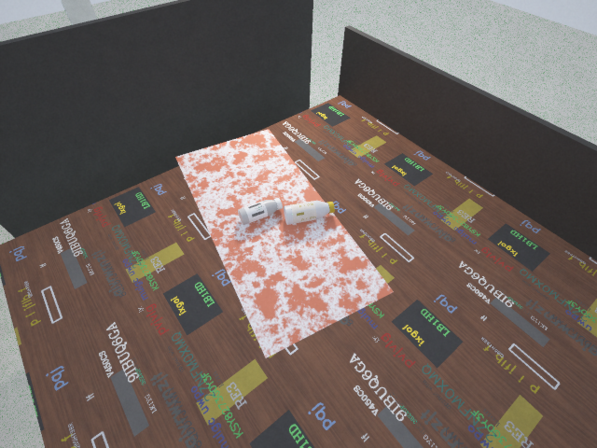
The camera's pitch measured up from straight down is 39 deg.
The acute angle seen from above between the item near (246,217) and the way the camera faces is 62 deg.
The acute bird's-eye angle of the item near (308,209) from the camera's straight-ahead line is 76 deg.
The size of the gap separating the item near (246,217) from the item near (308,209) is 0.9 centimetres.
